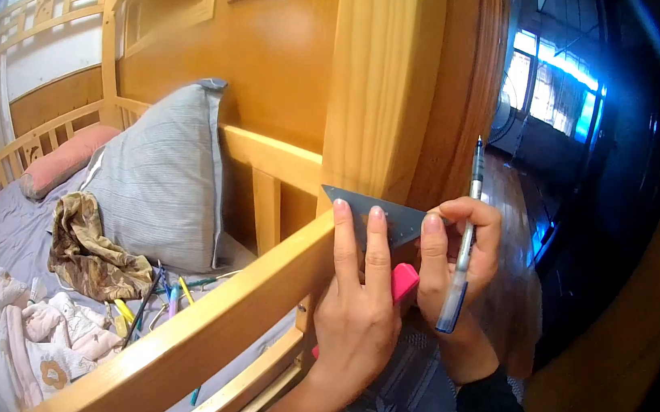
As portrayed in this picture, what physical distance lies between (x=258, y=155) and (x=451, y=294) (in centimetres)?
36.4

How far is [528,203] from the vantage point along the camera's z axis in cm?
195.6

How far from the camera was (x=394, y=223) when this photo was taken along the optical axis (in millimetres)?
206

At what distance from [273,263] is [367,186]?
0.348ft

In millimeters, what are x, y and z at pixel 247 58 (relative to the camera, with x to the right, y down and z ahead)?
(-159, -296, 411)

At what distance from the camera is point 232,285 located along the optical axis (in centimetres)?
14.6

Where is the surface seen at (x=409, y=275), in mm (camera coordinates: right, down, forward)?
(63, 55, 185)

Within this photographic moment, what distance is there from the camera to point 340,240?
19.8 cm

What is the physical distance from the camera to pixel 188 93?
40.1 cm

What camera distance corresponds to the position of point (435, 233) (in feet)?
0.584

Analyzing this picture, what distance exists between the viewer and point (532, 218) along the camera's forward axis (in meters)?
1.727

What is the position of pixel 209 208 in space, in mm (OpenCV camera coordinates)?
(-231, 5, 439)

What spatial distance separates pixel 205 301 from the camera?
131 mm

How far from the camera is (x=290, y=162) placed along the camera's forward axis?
1.238ft
